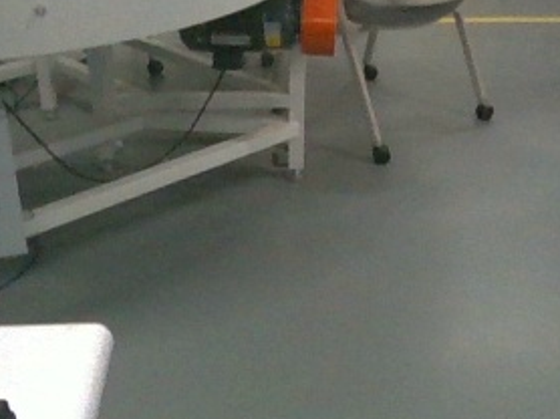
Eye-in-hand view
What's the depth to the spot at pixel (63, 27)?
The camera is 147.1 cm from the spot at pixel (63, 27).
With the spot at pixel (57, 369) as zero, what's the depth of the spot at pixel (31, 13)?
It's 94.6 cm deeper.
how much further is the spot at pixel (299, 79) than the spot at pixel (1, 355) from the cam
Looks like 174.7 cm.
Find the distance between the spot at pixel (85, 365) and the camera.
About 49.6 cm.
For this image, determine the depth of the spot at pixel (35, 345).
50.7 cm from the camera.
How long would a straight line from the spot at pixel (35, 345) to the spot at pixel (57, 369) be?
roughly 2.9 cm
